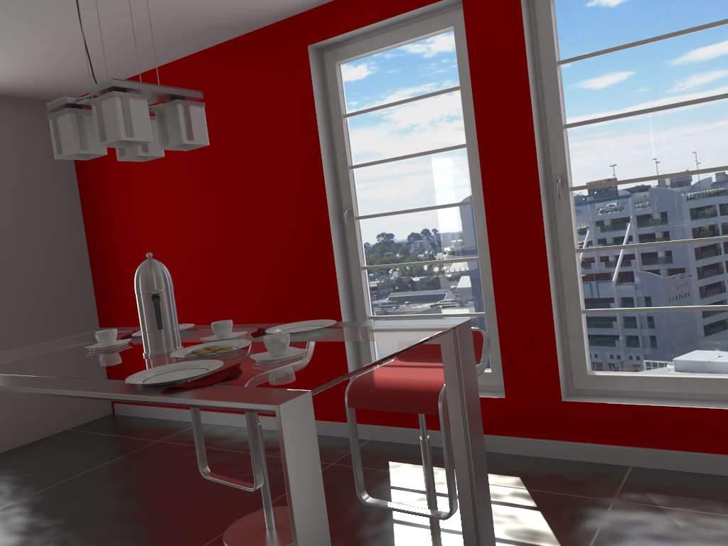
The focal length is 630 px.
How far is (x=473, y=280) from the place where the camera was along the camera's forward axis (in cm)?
349

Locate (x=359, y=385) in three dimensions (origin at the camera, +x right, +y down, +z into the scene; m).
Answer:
(-0.02, 0.41, 2.27)

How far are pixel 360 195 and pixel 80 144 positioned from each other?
2.25 m

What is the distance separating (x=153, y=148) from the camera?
6.29 ft

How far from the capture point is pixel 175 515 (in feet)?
10.1

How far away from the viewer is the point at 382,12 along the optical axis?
136 inches

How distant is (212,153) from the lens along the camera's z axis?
4293 millimetres

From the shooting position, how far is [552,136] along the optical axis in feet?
10.3

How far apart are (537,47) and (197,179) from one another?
243 cm

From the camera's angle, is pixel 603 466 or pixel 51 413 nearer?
pixel 603 466

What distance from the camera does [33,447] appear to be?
15.0 ft

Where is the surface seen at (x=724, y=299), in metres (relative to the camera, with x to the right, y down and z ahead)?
(1.62, 0.12, 2.84)

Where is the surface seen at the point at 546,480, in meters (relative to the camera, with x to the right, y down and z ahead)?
(0.86, 0.98, 2.97)

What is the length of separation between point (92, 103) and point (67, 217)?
3843mm

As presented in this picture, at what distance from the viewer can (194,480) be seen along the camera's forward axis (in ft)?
11.6

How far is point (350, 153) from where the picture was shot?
384 cm

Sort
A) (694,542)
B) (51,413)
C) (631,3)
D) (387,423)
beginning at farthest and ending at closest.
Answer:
(51,413), (387,423), (631,3), (694,542)

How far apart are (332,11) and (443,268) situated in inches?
63.6

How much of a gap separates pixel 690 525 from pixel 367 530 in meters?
1.28

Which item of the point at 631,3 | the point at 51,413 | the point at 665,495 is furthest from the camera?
the point at 51,413

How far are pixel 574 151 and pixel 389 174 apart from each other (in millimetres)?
1066

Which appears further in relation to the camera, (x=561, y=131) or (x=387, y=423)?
(x=387, y=423)

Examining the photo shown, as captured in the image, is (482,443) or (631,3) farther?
(631,3)
